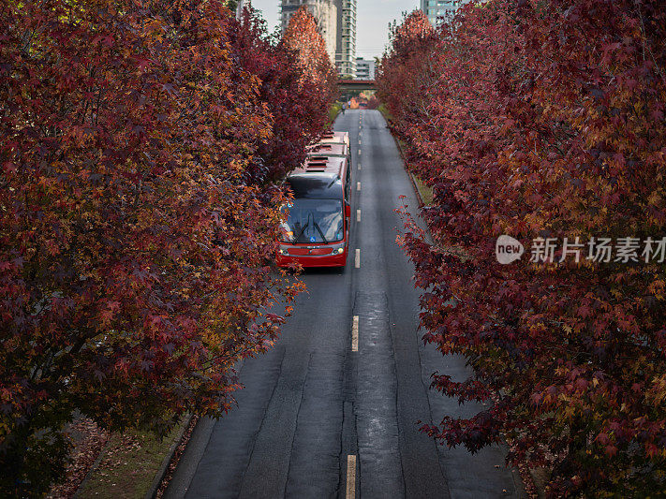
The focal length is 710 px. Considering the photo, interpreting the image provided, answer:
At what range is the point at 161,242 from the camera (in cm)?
796

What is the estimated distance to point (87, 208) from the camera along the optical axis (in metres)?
7.80

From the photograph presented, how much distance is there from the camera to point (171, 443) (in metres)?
12.7

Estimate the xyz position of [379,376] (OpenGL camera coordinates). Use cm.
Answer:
(106, -288, -1615)

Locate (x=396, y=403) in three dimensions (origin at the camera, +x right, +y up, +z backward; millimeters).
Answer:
(1321, -3186, -14805)

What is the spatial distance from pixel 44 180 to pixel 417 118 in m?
33.3

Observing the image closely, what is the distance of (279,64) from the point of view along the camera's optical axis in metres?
26.7

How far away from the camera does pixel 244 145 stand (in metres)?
12.4

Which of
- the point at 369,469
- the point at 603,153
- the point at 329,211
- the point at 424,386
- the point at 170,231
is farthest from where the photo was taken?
the point at 329,211

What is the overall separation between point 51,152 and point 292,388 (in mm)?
9305

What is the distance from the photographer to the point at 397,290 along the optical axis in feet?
75.6

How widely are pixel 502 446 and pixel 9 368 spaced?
8.82m

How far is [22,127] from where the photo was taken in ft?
26.8

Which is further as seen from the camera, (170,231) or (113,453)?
(113,453)

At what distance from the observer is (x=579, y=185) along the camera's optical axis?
6.85 m

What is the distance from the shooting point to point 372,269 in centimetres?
2571

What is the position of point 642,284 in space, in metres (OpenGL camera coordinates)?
(3.18, -0.36, -7.35)

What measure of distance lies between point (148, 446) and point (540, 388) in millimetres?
7623

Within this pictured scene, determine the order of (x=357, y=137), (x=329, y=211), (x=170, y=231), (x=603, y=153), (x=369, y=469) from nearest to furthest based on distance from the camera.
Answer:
(x=603, y=153) → (x=170, y=231) → (x=369, y=469) → (x=329, y=211) → (x=357, y=137)

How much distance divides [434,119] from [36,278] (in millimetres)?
19638

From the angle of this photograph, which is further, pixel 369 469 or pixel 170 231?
pixel 369 469

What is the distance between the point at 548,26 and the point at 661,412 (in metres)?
4.22

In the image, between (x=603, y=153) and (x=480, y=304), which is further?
(x=480, y=304)
